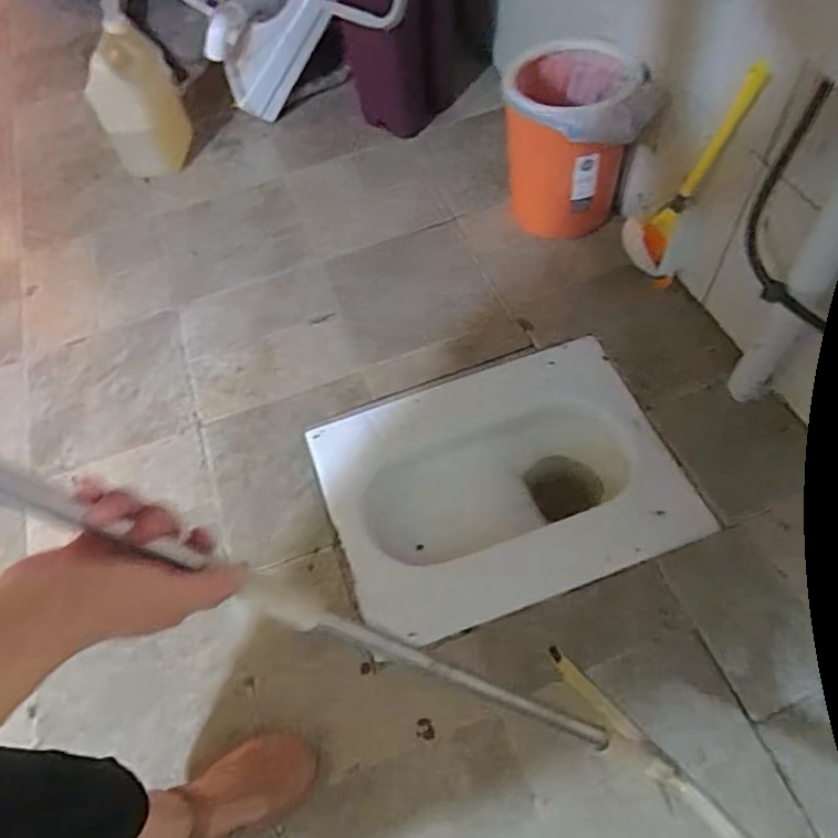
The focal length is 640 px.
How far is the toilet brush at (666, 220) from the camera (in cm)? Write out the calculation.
Edge pixels: (760, 60), (653, 278)
Real size parallel to the image plane ≈ 38.7 cm
Apparent size = √((760 − 653)² + (278 − 60)²) = 243 px
Depth = focal length × real size / apparent size = 640 × 38.7 / 243 = 101.9 cm
